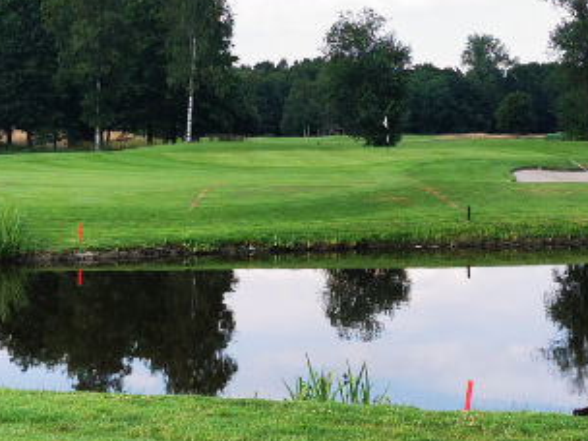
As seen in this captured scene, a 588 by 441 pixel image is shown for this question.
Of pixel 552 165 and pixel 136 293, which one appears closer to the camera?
pixel 136 293

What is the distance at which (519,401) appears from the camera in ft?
45.3

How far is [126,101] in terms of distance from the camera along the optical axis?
77157 millimetres

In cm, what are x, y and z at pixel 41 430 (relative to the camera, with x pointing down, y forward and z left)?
(189, 959, 228)

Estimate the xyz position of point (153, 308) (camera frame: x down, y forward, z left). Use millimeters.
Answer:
(1717, 20580, 2747)

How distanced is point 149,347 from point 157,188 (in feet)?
67.7

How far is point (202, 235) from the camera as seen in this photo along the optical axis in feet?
93.4

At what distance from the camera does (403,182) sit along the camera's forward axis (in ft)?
128

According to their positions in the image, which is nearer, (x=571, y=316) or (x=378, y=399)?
(x=378, y=399)

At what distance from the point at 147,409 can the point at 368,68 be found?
54.0m

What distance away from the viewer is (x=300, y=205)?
33159 mm

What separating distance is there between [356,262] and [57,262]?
7616 mm

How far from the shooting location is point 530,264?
2637cm

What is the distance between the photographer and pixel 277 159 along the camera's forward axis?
53.0 meters

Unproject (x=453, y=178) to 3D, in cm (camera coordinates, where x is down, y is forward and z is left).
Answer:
(-160, 3956, -613)

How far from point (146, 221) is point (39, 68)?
49.6 metres

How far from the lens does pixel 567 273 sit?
81.5 ft

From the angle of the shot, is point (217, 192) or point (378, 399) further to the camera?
point (217, 192)

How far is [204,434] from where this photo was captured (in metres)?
9.62

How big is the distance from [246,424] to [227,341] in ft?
25.2

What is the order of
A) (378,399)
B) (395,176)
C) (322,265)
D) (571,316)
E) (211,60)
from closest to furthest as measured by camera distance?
1. (378,399)
2. (571,316)
3. (322,265)
4. (395,176)
5. (211,60)

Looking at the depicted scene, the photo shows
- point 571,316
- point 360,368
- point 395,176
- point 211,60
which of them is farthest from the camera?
point 211,60

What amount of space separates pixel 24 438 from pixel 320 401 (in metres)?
3.82
